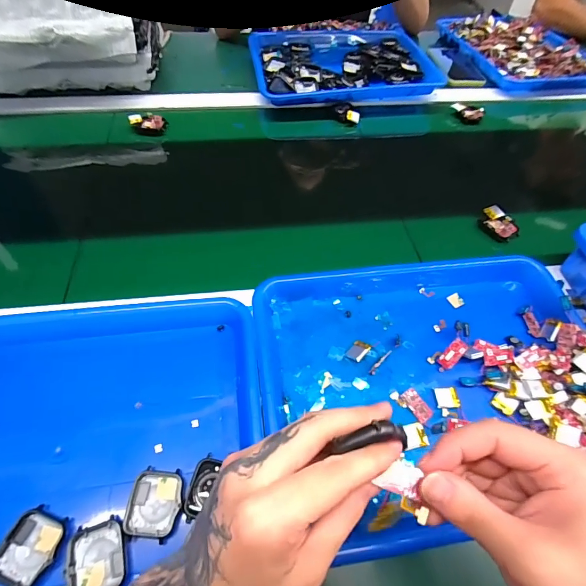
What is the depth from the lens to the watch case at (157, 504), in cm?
28.4
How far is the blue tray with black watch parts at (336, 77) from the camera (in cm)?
69.3
